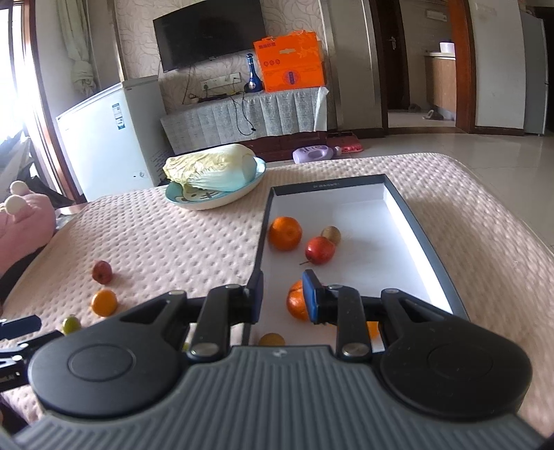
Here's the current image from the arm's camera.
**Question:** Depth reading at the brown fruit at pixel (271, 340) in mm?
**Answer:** 191

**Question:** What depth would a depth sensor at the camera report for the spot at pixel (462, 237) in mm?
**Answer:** 268

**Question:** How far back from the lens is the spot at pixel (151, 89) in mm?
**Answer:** 1700

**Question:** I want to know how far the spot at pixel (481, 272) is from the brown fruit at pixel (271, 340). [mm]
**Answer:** 235

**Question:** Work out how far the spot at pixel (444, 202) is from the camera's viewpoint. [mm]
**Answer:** 338

